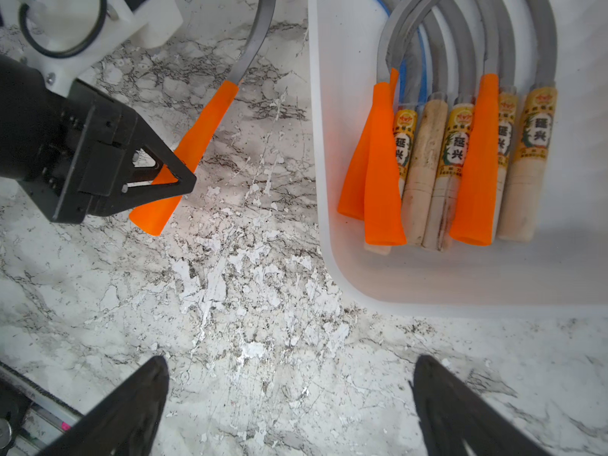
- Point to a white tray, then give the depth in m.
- <324, 220>, 0.194 meters
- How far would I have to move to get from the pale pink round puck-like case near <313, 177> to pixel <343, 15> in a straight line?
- pale pink round puck-like case not visible
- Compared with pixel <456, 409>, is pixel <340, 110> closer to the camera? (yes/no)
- no
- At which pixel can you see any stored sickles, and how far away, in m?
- <471, 158>, 0.231 meters
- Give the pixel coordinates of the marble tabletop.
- <233, 300>
